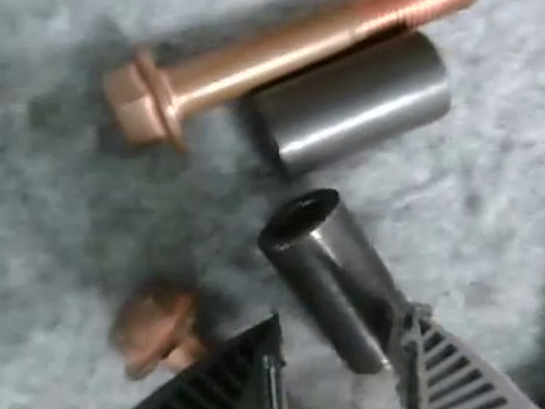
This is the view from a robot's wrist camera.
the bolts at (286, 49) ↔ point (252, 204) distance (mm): 30
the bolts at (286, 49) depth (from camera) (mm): 118
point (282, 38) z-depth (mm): 118
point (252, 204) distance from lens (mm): 128
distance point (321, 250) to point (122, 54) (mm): 52
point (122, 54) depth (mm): 124
